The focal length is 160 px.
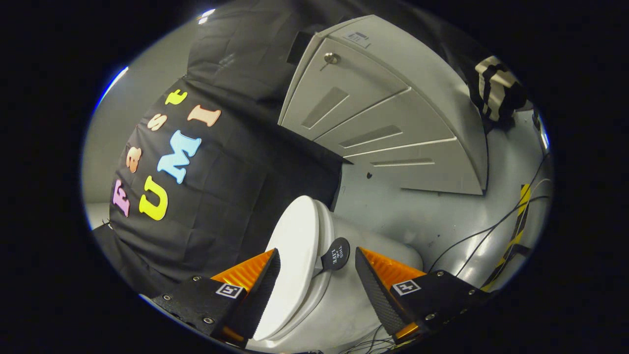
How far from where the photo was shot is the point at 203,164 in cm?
86.1

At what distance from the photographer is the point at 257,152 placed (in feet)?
3.34

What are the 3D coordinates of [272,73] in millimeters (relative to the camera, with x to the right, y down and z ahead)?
(-281, -757, 724)

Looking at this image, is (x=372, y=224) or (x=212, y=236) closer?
(x=372, y=224)

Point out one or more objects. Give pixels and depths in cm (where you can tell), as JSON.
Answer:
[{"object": "grey floor", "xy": [417, 211], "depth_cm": 50.9}, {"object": "keyed lock", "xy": [331, 58]}, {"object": "grey locker cabinet", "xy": [393, 132]}, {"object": "white toilet", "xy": [344, 295]}]

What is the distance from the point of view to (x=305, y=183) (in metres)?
1.14

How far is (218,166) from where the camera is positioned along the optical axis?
2.963 ft

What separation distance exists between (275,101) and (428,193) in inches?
41.58

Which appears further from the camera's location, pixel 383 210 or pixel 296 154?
pixel 296 154

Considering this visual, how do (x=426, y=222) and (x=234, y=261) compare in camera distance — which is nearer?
(x=426, y=222)

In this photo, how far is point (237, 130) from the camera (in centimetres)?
97.4

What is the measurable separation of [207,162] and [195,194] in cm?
26.0

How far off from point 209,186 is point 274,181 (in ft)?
1.48

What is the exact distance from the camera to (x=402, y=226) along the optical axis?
542 mm

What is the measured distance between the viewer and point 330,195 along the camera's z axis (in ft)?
4.04

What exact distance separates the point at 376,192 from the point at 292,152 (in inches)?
26.70

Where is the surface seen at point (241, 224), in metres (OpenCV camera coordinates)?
(-0.501, 0.301, 0.920)

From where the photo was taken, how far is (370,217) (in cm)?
70.7
